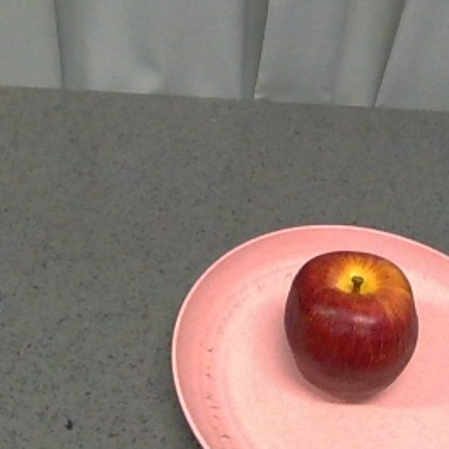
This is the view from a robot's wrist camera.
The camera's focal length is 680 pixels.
> the depth at the apple located at (352, 316)? Give it in cm. Just the number.
36.5
> Looking at the apple located at (352, 316), how wide is it? Give it in cm. Just the number.
7.3
